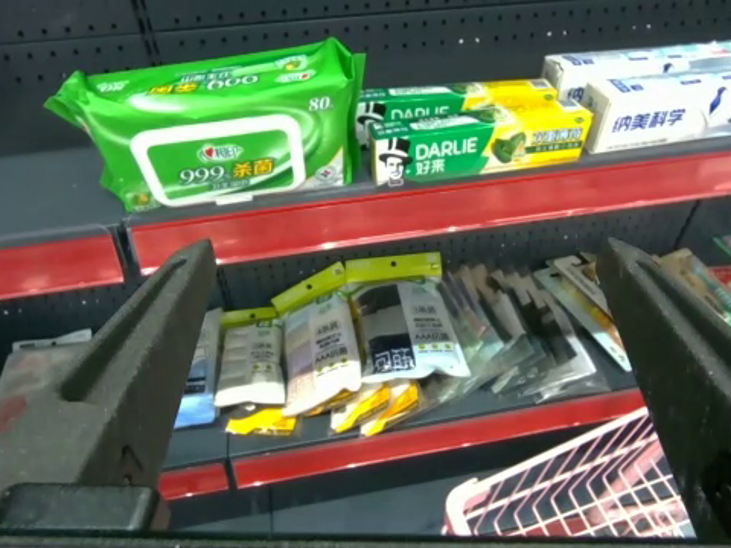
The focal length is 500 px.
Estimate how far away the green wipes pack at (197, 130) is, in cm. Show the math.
Real size: about 18.6 cm
Edge pixels: (94, 144), (354, 110)
Apparent size = sqrt((354 - 94)^2 + (144 - 110)^2) = 262 px
Distance = focal length * real size / apparent size = 500 * 18.6 / 262 = 35.5 cm
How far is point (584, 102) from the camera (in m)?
0.468
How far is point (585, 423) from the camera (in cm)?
102.8
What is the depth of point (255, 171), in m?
0.382
